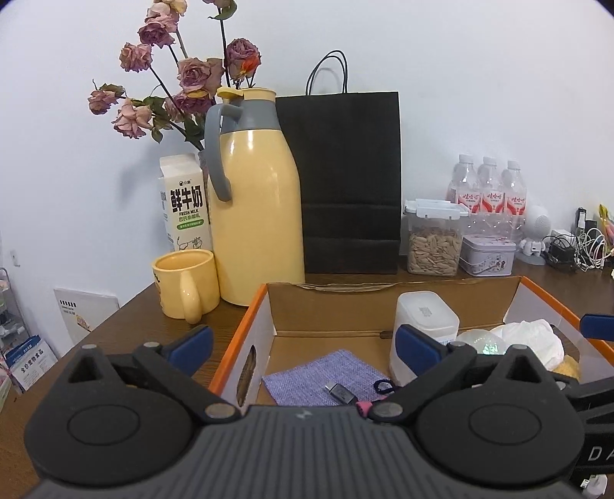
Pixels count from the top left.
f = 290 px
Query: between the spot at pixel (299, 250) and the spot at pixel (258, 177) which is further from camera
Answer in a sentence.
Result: The spot at pixel (299, 250) is more distant.
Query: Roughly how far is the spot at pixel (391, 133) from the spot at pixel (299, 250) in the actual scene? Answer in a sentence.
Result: My estimate is 25.4 centimeters.
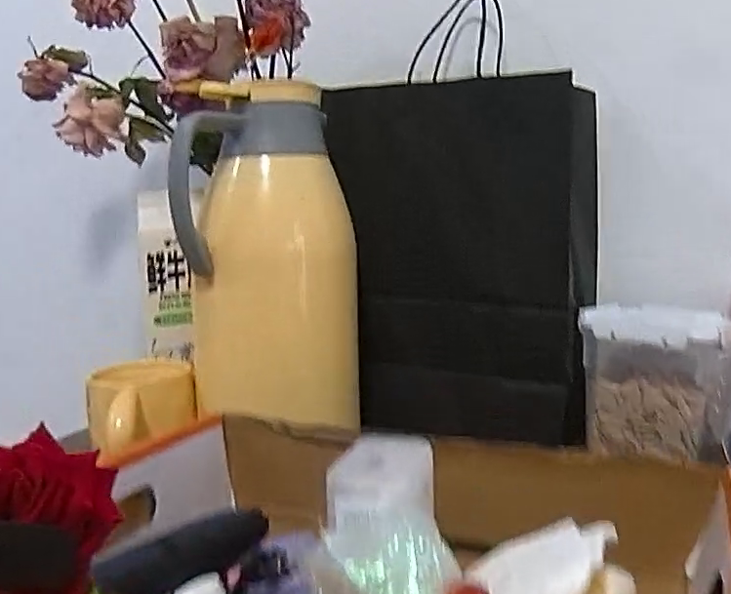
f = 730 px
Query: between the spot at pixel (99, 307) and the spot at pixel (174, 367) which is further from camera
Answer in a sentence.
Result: The spot at pixel (99, 307) is more distant.
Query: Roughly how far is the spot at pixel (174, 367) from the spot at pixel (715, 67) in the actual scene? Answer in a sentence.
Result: My estimate is 57.5 centimeters.
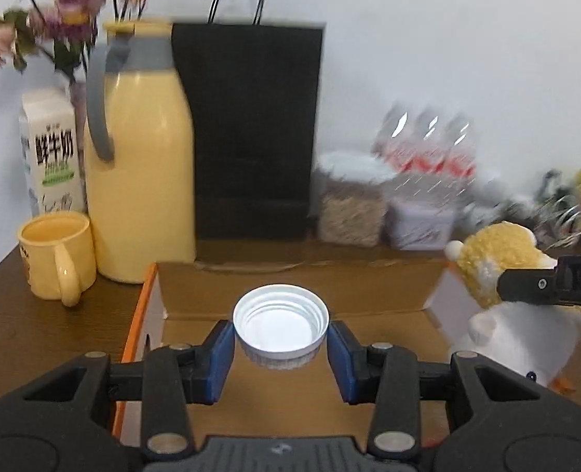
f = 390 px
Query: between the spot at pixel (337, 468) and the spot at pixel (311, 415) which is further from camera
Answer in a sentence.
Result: The spot at pixel (311, 415) is more distant.
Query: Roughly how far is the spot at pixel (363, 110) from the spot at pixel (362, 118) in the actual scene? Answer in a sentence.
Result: My estimate is 1.5 centimeters.
